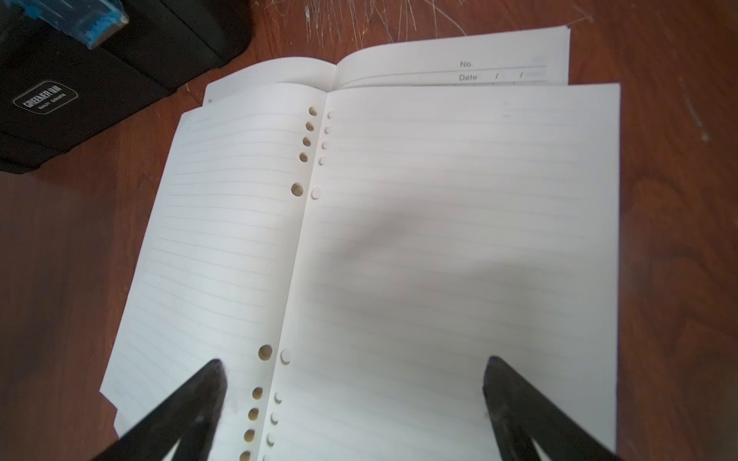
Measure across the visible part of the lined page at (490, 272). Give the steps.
True size: about 15.6 cm
Edges: (295, 270), (616, 274)
Size in pixels = sqrt((616 - 295)^2 + (274 - 270)^2) = 321 px
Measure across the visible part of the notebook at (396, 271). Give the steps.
True size: about 30.8 cm
Edges: (136, 270), (616, 273)
Size in pixels = sqrt((616 - 136)^2 + (273 - 270)^2) = 480 px
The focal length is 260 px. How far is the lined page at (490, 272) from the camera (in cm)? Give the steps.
Depth = focal length * true size / size in pixels = 260 * 15.6 / 321 = 12.6 cm
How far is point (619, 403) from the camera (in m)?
0.104
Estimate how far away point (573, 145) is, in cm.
12.3
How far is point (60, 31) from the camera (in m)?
0.171
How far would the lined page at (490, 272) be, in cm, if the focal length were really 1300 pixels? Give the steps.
Depth = focal length * true size / size in pixels = 1300 * 15.6 / 321 = 63.2 cm
